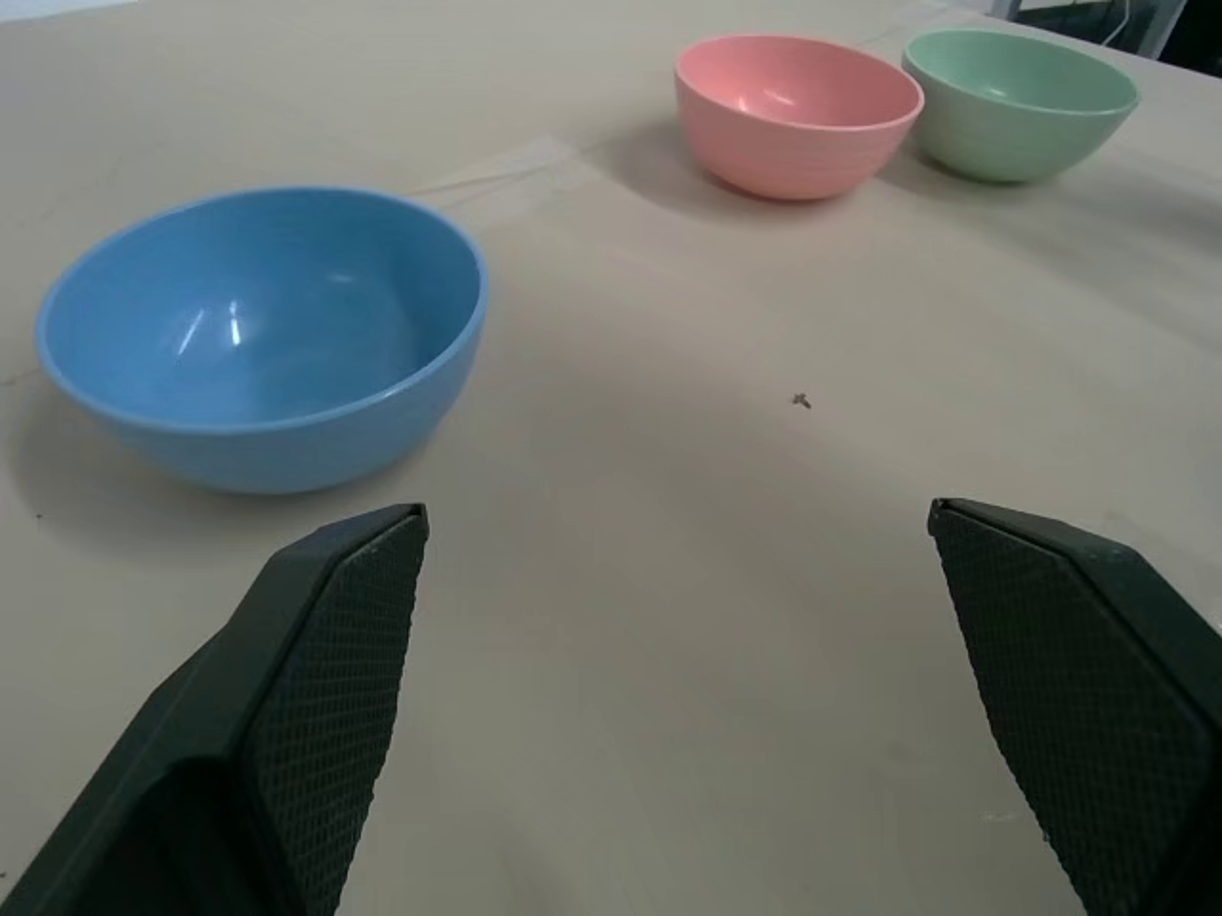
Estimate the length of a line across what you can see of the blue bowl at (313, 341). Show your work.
Real size: about 12.5 cm
Opposite edges: (37, 341), (478, 341)
Size in pixels = 478 - 37 = 441 px
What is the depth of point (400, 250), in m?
0.282
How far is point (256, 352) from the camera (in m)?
0.281
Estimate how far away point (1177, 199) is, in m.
0.442
